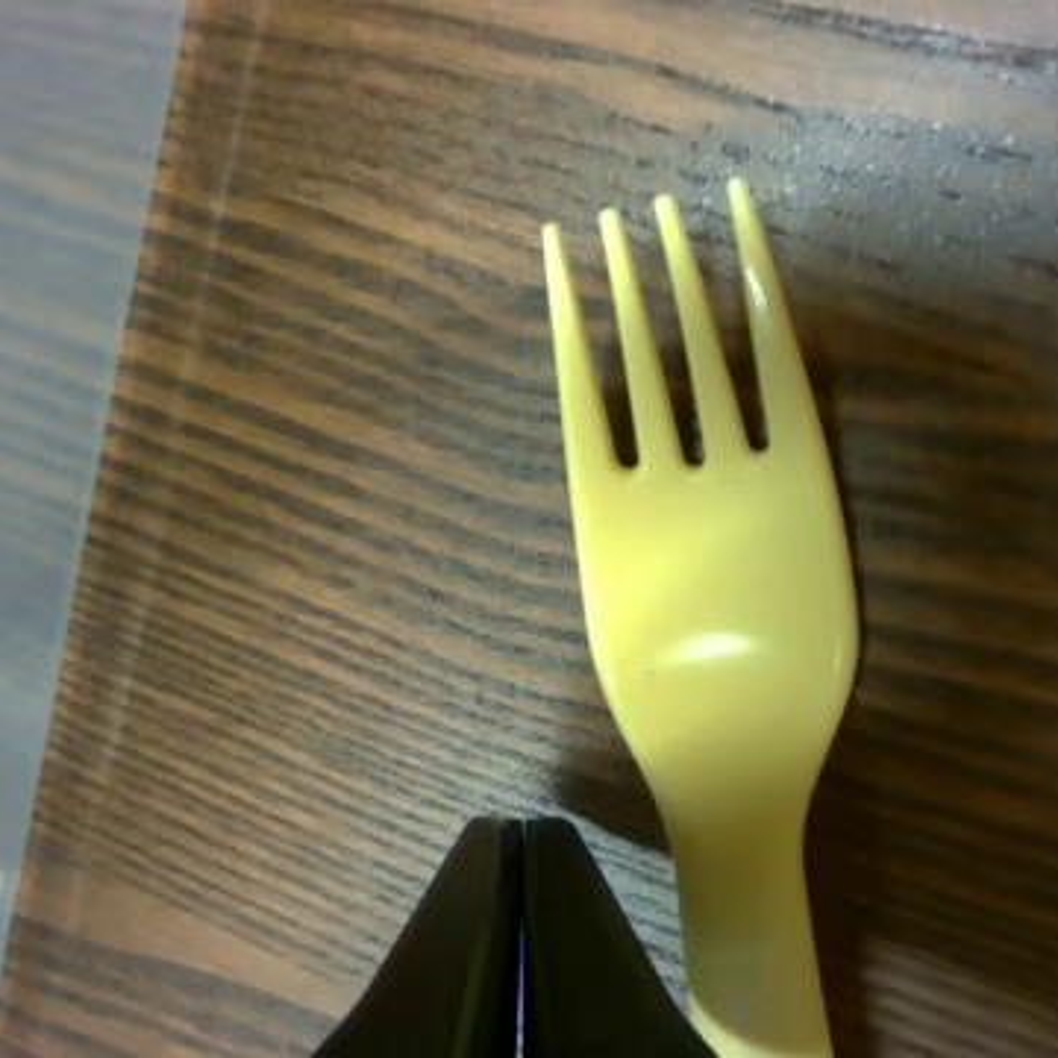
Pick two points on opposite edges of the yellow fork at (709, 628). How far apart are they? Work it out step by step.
Actual size ~ 2.5 cm
Edges: (593, 647), (854, 605)
Size in the image = sqrt((854 - 593)**2 + (647 - 605)**2) = 264 px
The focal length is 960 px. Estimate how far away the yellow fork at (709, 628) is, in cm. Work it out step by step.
Distance = focal length * actual size / size in the image = 960 * 2.5 / 264 = 9.1 cm
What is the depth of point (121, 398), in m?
0.117
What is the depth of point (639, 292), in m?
0.093
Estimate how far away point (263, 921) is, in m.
0.125
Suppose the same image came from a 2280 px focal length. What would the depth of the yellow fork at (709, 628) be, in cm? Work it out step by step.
Distance = focal length * actual size / size in the image = 2280 * 2.5 / 264 = 21.6 cm
